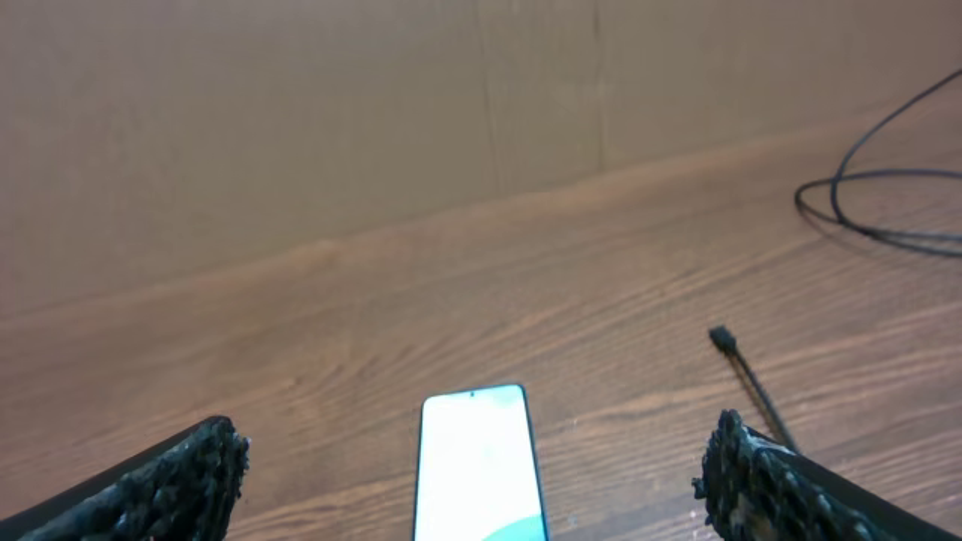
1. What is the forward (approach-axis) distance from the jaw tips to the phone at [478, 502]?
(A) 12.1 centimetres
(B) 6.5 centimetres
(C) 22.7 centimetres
A
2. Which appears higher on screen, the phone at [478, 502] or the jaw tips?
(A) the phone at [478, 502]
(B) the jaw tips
B
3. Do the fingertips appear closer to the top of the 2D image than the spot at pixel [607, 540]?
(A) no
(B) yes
B
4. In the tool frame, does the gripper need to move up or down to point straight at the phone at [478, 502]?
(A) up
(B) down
B
